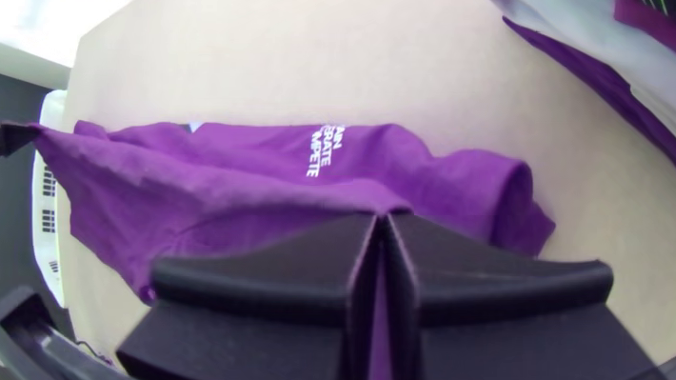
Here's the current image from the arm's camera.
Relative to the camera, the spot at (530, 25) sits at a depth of 12.4 cm.
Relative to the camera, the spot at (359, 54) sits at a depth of 21.8 cm.
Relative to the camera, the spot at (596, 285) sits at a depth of 3.6 cm.
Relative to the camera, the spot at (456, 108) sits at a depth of 19.0 cm.
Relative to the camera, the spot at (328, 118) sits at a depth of 23.0 cm.
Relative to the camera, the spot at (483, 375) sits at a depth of 3.2 cm.
